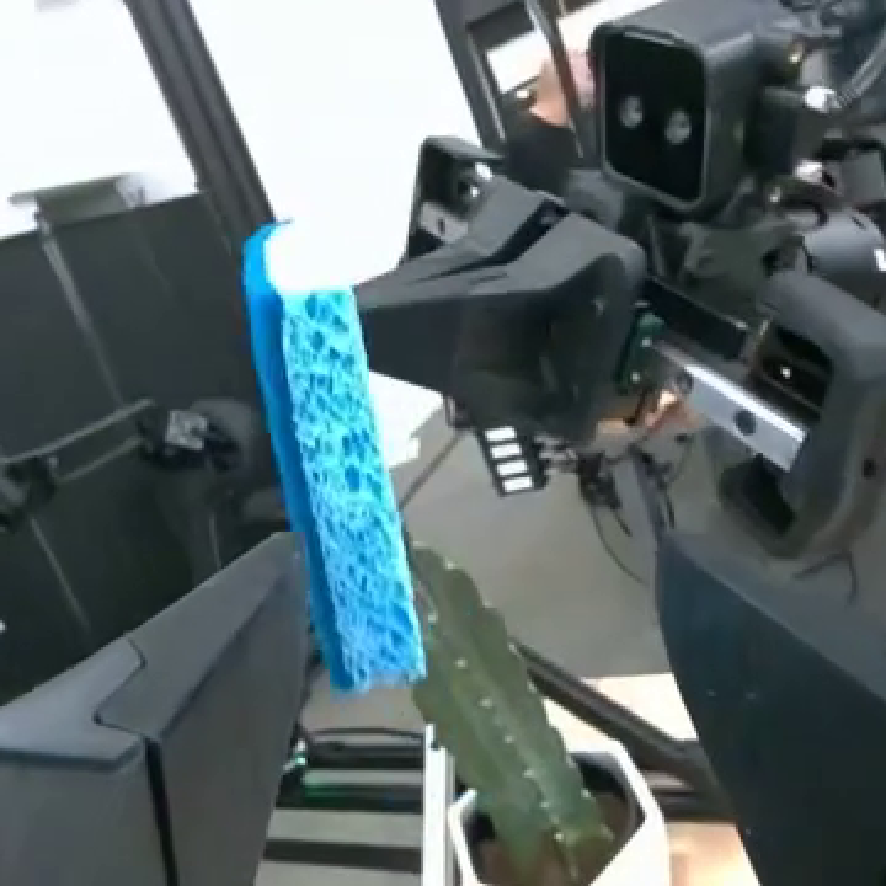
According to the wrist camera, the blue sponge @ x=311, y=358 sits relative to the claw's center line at 3.1 centimetres up.
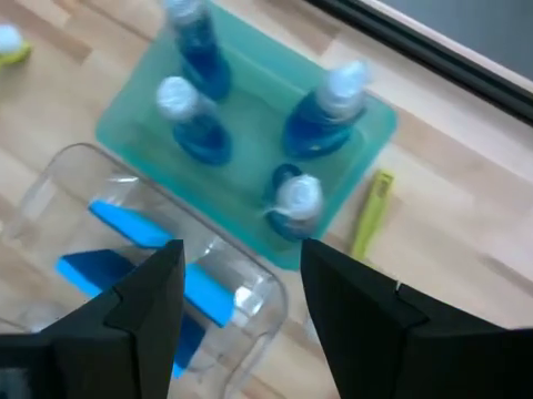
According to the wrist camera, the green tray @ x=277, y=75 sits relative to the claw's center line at 4.1 centimetres up.
